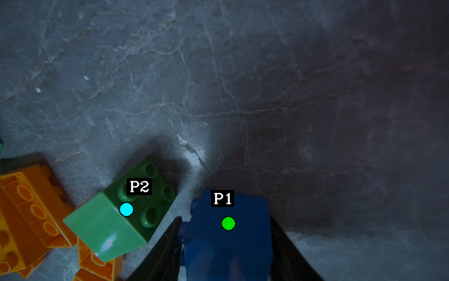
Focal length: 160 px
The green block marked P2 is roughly 3.2 centimetres across.
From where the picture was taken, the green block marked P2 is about 7.5 centimetres away.
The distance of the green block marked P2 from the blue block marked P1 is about 4.9 centimetres.
